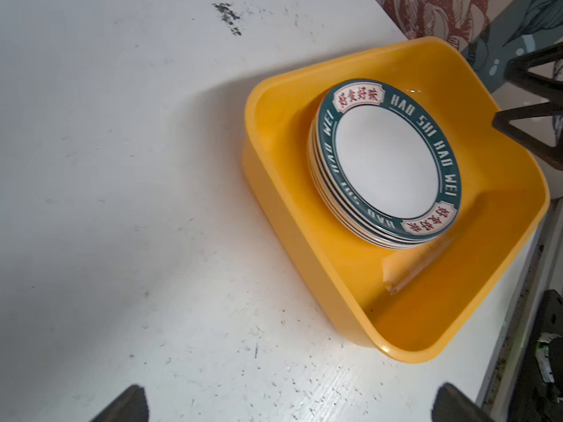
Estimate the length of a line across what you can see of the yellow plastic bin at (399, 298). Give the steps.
Physical span ≈ 24.7 cm
Edge pixels: (318, 64), (476, 307)
Span in pixels = sqrt((476 - 318)^2 + (307 - 64)^2) = 290 px
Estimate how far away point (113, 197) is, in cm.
24.1
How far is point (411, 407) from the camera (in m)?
0.28
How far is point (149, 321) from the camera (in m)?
0.22
